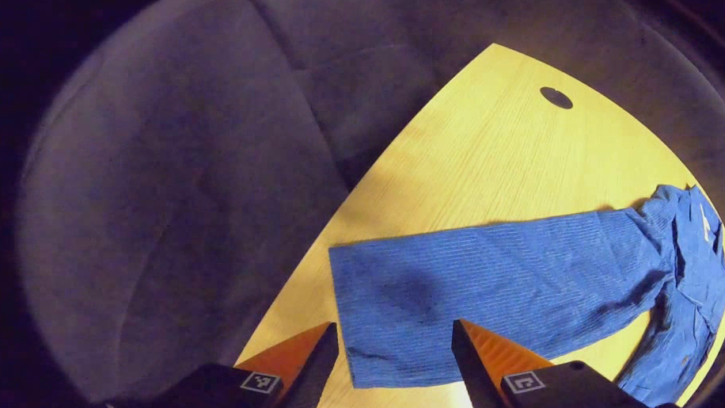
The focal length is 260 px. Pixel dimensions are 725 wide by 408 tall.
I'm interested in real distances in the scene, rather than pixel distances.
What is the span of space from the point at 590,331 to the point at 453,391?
131 millimetres

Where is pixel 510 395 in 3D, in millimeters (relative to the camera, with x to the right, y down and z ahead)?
(45, 67, 47)

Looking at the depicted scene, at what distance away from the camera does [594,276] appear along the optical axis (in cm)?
15.0

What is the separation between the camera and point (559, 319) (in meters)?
0.137

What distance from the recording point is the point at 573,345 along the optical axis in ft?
0.387

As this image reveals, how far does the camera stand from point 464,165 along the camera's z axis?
0.724ft

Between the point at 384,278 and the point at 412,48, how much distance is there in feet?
1.700

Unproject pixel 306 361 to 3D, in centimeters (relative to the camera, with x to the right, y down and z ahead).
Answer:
(-2.7, 7.5, 8.7)

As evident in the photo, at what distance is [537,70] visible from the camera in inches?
11.32

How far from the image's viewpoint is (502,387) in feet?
0.176

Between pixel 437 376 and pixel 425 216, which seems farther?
pixel 425 216

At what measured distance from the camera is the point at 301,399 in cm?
6.6

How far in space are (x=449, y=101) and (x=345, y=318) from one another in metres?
0.281

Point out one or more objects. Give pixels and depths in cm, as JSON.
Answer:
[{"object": "table", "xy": [489, 152], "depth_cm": 22.5}, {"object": "sleeve", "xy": [489, 295], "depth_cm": 16.5}]

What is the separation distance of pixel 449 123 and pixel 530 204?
126 millimetres

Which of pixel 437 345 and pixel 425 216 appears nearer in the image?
pixel 437 345

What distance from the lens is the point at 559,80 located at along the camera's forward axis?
0.901 feet
